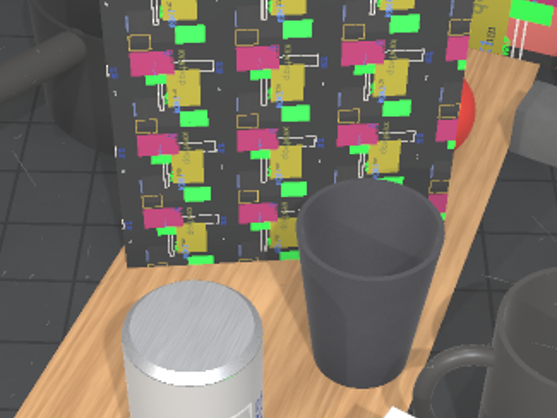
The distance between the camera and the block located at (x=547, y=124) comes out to 87 cm.
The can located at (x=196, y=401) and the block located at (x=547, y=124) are 37 cm apart.
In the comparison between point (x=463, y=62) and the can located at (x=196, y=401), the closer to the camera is the can located at (x=196, y=401).
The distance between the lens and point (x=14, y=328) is 78 cm.
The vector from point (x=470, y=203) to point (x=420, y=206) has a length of 15 cm.
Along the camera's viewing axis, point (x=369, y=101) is 74 cm out.
